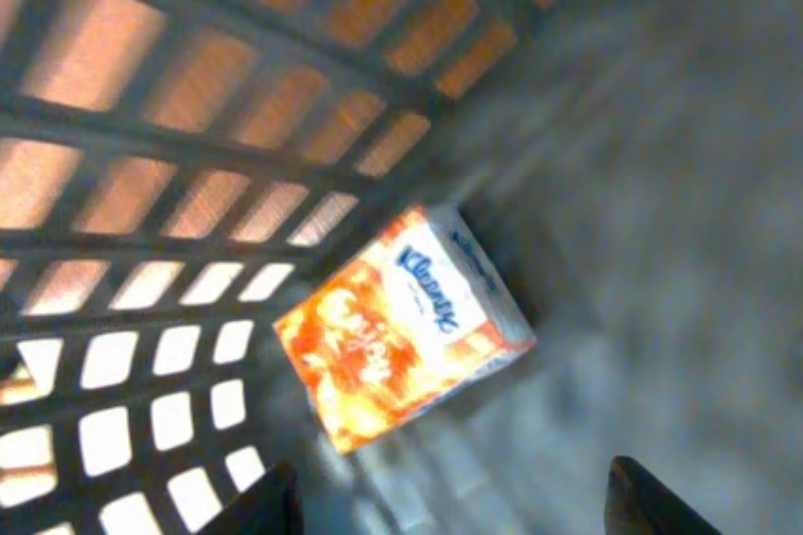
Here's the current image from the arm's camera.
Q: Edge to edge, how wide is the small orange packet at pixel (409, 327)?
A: 5.1 centimeters
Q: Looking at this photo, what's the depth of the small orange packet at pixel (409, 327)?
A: 18.8 centimeters
